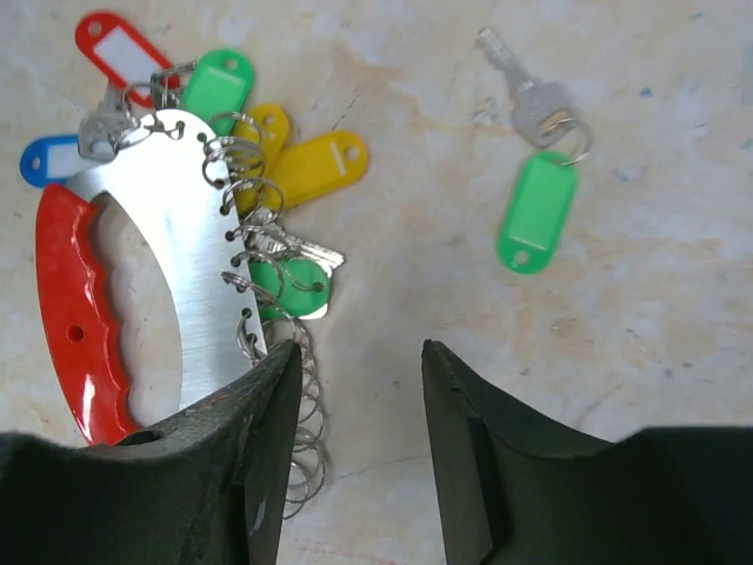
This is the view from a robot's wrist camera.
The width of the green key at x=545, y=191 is 2.1 cm.
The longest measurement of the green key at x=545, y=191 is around 4.8 cm.
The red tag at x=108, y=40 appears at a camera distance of 18.9 cm.
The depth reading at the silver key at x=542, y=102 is 18.1 cm.
